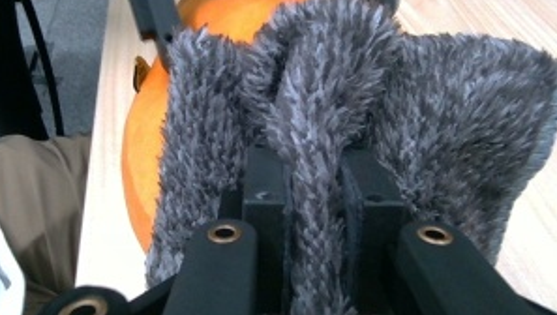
Point (349, 107) is at a depth of 8.4 cm.
Point (394, 158) appears at a camera distance of 8.9 cm.
In camera coordinates, point (179, 75) has a depth of 8.4 cm.
